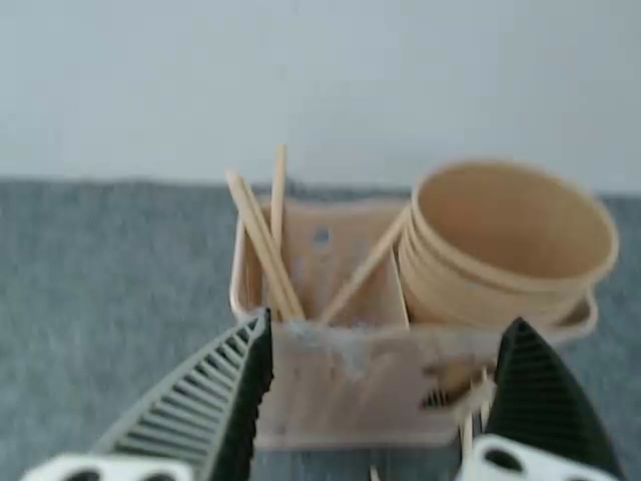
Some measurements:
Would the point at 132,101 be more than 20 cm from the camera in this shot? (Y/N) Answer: Y
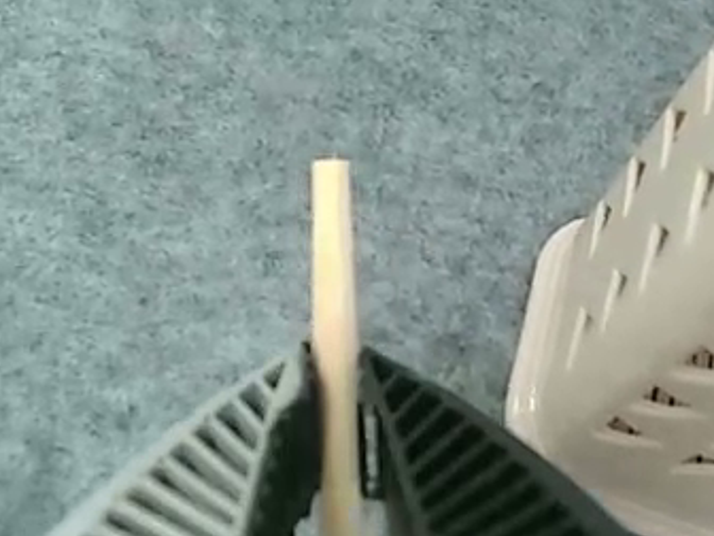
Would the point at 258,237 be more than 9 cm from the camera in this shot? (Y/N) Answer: Y
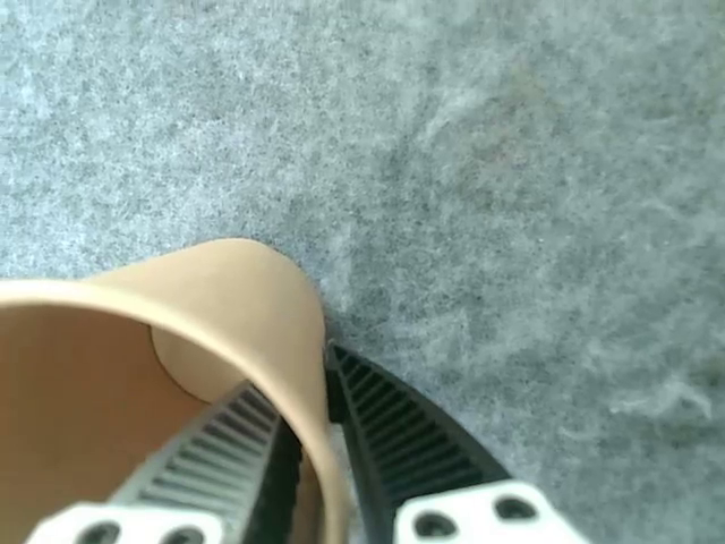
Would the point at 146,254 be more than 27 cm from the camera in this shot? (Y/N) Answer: N
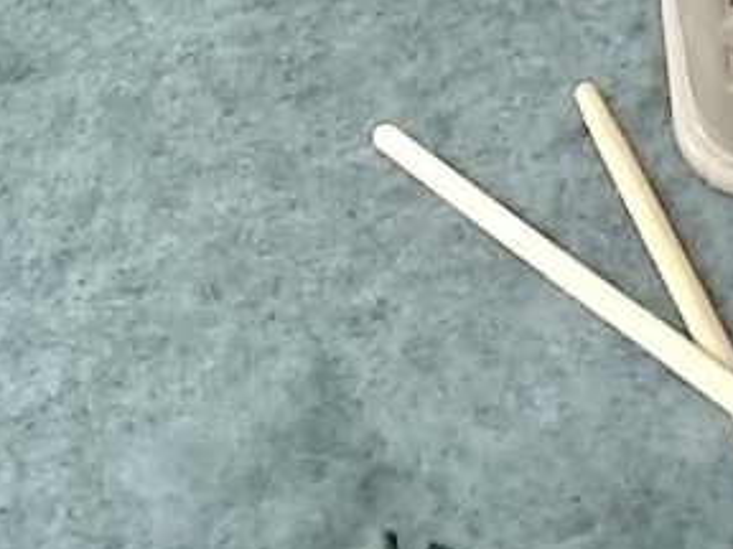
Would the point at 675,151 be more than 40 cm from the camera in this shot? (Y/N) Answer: N
